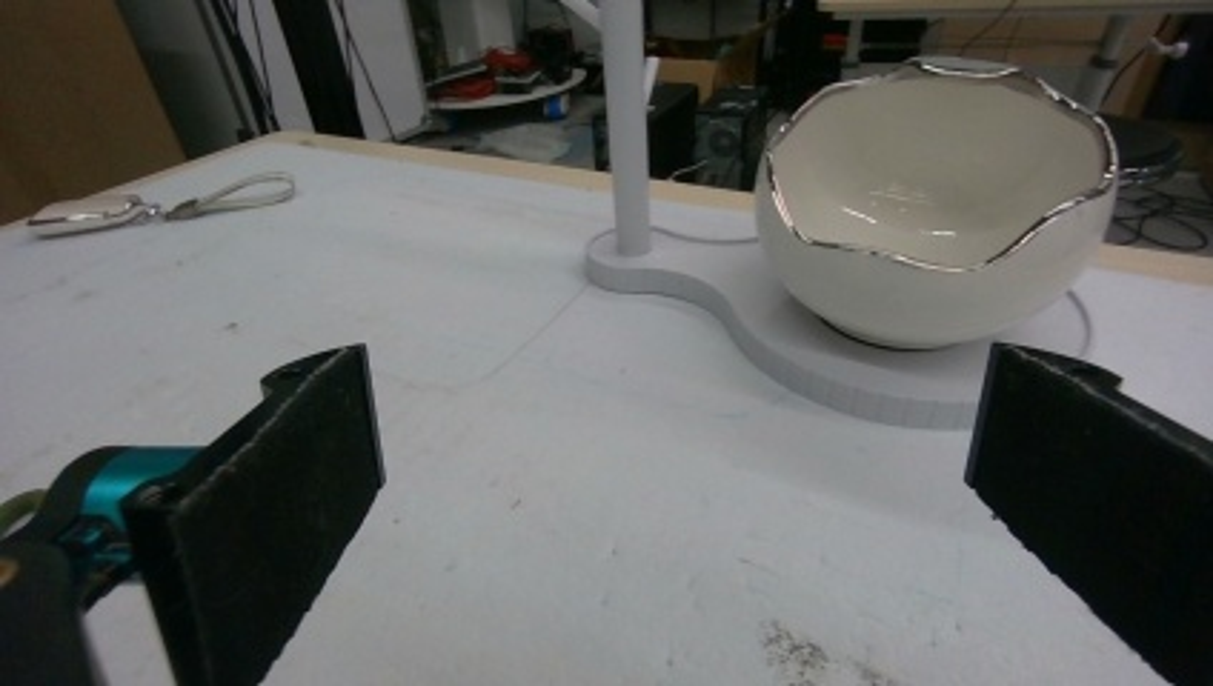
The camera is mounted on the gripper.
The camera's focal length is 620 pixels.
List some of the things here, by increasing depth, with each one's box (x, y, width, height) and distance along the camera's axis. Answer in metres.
1. white ceramic bowl: [755, 60, 361, 289]; 0.309 m
2. white stand: [586, 3, 507, 426]; 0.326 m
3. silver carabiner strap: [163, 172, 132, 48]; 0.487 m

